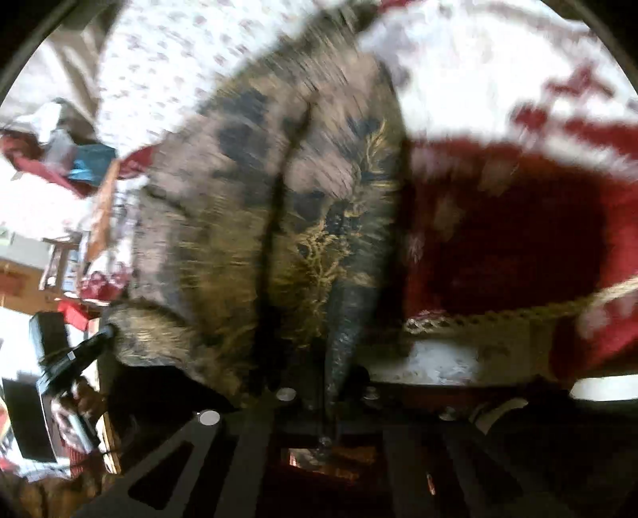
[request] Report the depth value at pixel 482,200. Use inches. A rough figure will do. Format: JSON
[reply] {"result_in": 3}
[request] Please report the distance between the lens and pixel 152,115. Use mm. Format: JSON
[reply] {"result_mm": 486}
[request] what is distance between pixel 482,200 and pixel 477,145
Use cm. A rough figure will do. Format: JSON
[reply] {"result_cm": 3}
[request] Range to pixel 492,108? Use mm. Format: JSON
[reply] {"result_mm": 74}
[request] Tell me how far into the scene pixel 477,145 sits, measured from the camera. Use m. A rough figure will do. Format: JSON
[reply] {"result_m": 0.08}
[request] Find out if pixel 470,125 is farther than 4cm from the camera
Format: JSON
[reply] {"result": true}
